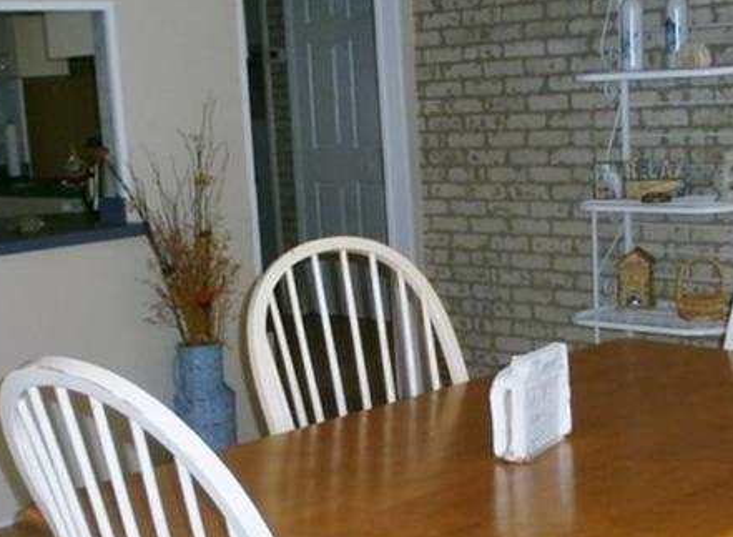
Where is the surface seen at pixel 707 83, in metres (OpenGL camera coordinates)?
(1.13, 0.61, -4.70)

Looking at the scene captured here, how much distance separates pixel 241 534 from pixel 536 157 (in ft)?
12.8

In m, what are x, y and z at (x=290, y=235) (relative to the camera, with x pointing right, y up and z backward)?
(-0.41, 0.17, -7.58)

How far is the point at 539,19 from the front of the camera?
5.15m

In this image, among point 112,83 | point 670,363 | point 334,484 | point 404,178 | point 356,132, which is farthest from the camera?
point 356,132

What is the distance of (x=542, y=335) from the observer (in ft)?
17.5

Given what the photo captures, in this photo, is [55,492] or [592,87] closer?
[55,492]

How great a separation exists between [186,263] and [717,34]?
187cm

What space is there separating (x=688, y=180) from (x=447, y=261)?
3.76 ft

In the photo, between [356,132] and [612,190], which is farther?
[356,132]

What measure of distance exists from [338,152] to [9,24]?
1647 mm

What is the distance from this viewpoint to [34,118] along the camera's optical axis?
7091 mm

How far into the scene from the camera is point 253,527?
1479 mm

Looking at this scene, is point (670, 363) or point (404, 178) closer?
point (670, 363)

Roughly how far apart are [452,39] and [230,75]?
1001mm

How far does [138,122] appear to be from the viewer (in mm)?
4605

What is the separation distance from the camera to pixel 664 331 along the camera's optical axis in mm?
4569

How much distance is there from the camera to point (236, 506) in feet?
4.83

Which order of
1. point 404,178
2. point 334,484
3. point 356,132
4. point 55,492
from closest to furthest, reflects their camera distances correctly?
1. point 55,492
2. point 334,484
3. point 404,178
4. point 356,132

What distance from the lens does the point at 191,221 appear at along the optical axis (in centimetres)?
473

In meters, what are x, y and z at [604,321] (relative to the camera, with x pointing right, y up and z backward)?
(0.80, -0.18, -4.75)

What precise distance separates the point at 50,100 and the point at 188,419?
9.66ft

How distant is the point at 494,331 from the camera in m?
5.50
